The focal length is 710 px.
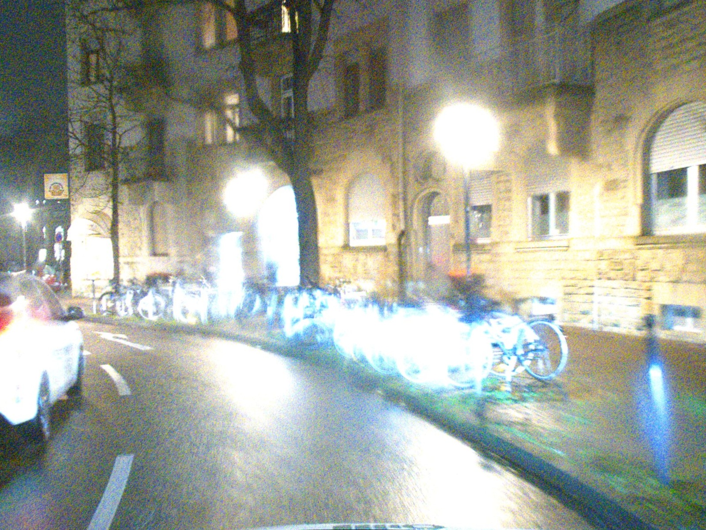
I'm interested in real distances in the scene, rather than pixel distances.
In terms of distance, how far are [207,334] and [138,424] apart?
9.28m

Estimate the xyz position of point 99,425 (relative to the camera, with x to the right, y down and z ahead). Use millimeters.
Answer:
(-2478, 1497, 6982)

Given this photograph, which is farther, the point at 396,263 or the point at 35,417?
the point at 396,263

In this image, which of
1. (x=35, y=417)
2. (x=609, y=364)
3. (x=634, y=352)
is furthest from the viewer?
(x=634, y=352)

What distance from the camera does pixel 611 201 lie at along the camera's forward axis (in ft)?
42.5

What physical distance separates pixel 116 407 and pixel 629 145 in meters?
9.46

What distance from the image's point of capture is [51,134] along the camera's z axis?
24.2 meters

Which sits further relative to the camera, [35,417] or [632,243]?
[632,243]

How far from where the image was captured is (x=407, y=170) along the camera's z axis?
18.6 meters

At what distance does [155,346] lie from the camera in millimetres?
13707

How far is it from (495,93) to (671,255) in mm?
5047

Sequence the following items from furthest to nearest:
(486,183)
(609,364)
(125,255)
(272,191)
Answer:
(125,255)
(272,191)
(486,183)
(609,364)

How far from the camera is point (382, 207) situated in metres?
19.9

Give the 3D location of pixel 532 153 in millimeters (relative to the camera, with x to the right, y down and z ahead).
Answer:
(3827, -2264, 15185)

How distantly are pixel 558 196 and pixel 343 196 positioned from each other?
759cm

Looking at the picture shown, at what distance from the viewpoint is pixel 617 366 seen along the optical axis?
30.2 ft

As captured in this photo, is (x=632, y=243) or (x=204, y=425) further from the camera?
(x=632, y=243)

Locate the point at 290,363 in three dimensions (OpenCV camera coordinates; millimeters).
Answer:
(-1006, 1506, 11472)

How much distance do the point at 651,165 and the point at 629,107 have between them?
3.47 feet

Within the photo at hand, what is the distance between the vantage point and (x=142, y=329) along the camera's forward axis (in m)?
18.7

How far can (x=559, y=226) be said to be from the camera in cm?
1482

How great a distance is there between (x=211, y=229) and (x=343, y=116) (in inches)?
311

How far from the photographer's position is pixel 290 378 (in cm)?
979
